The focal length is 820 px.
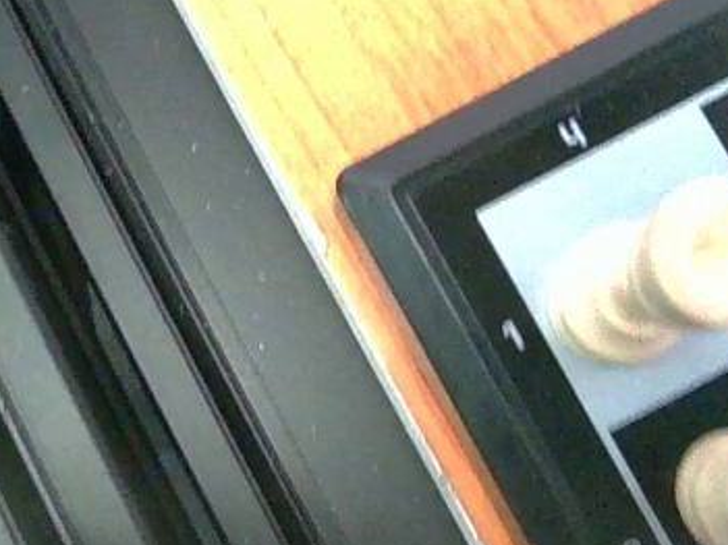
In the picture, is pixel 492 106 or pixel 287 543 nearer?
pixel 492 106

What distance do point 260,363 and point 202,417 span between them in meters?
0.014

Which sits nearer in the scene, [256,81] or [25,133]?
[256,81]

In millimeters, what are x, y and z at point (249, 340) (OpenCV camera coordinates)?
(-21, 12, 144)

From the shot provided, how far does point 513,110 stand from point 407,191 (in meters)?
0.018

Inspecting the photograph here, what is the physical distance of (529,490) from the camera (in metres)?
0.103

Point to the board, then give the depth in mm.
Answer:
(430, 284), 107 mm

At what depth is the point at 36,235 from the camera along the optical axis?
0.144m

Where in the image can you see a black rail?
(110, 483)

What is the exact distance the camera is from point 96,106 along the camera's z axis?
15.4 cm

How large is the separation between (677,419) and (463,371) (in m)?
0.028

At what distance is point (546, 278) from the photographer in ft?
0.355

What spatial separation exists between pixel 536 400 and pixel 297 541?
0.190 ft

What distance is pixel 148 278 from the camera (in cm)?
14.5

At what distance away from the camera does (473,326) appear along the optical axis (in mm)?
106

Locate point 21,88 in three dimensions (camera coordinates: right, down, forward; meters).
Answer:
(-0.065, -0.035, 0.152)

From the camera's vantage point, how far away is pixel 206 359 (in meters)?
0.145

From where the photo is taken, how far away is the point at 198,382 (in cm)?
14.2
